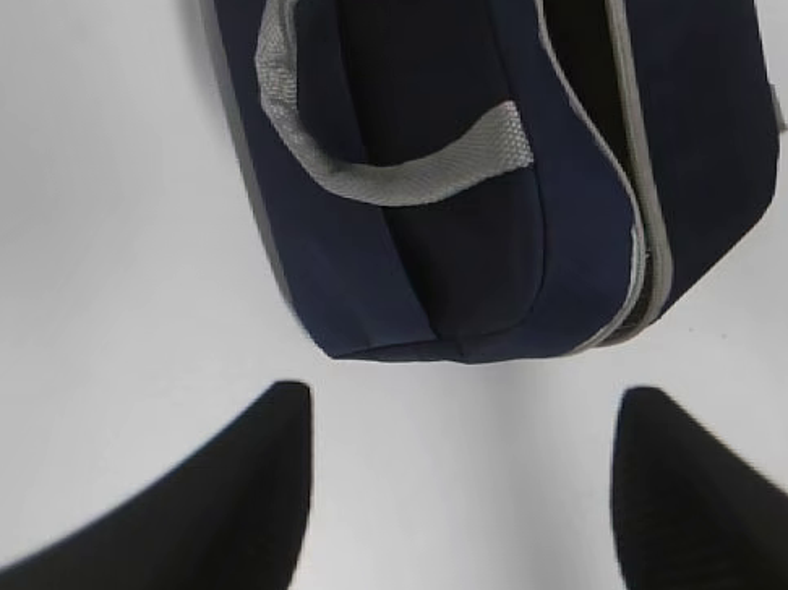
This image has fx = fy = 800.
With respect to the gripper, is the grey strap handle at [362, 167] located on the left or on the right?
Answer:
left
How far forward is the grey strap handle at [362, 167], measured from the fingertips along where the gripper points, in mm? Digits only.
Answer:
182
